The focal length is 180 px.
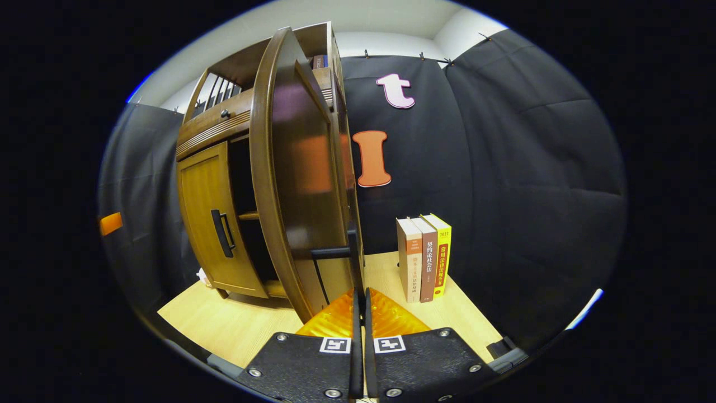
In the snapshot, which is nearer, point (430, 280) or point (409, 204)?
point (430, 280)

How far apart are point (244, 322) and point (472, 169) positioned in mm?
1347

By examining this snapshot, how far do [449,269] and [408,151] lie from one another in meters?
0.842

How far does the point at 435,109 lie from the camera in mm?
835

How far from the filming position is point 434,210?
925mm

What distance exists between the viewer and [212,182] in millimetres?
368

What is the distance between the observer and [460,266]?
95.0cm

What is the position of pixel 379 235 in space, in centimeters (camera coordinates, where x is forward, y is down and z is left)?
(96.8, 18.9, -11.0)

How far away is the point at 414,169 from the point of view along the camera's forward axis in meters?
0.897

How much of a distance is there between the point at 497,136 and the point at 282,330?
129.5cm

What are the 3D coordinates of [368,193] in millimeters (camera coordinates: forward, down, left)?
(928, -69, -49)

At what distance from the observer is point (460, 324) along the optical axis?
325 millimetres

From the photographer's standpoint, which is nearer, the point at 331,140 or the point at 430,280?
the point at 331,140

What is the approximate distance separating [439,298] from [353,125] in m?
0.960

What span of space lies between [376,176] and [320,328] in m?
0.876

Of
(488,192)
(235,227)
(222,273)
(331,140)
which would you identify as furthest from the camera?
(488,192)

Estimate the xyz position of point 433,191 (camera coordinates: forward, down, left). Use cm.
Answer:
(90.8, -8.9, -39.9)

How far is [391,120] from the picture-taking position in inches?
33.69

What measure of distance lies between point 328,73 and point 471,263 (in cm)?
125.3

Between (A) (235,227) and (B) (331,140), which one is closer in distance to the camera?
(B) (331,140)

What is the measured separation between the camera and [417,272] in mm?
465

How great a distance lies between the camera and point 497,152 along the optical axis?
2.236 feet

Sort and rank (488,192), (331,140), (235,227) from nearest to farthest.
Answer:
(331,140), (235,227), (488,192)
